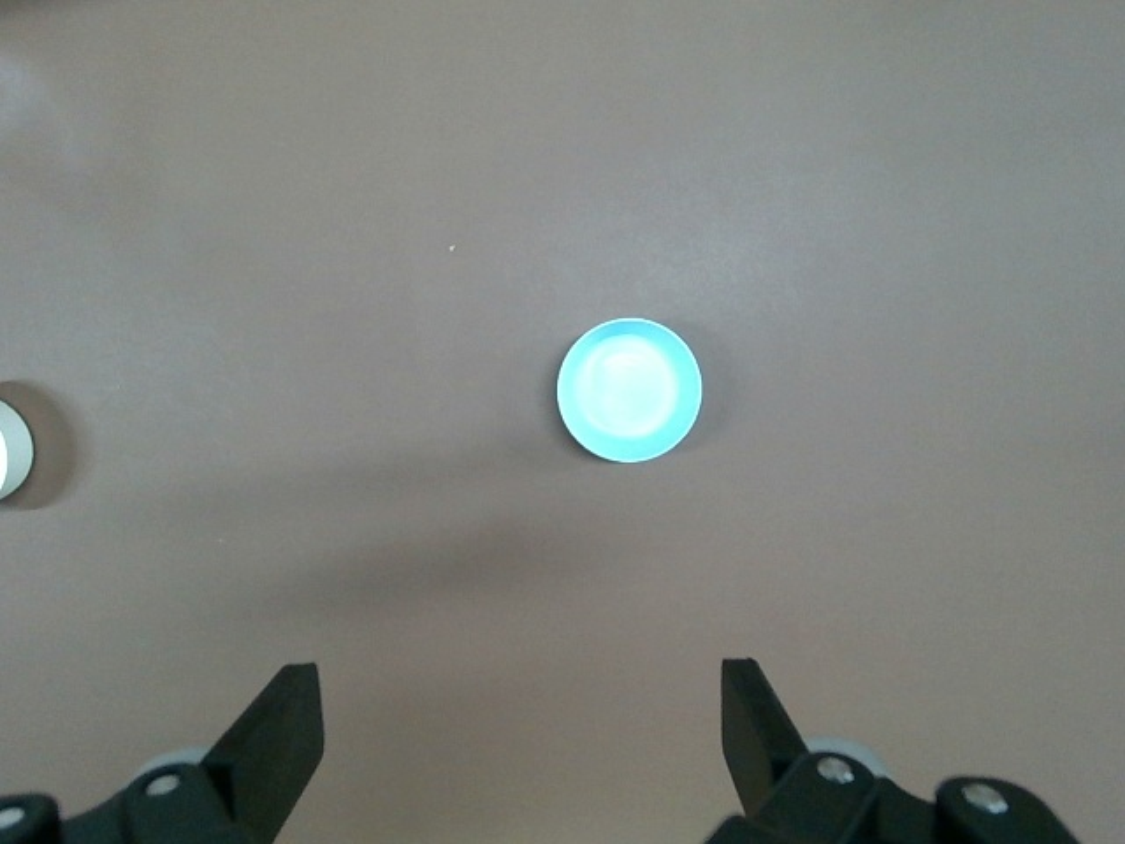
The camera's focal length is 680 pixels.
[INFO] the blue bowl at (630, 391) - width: 0.123 meters.
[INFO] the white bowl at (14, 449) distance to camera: 0.602 meters.
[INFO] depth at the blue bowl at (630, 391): 0.592 meters.
